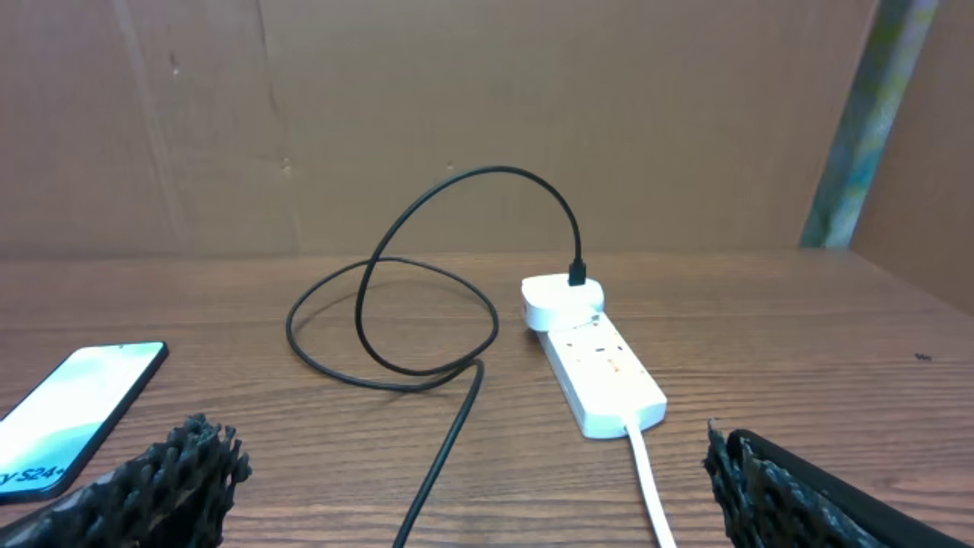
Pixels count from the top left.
Prompt: How far ahead of your fingertips is the phone, counting only the way the gripper faces, in inches?
Response: 7.4

Prompt: Which way should the end effector shift to line up with the phone, left or right?
Response: left

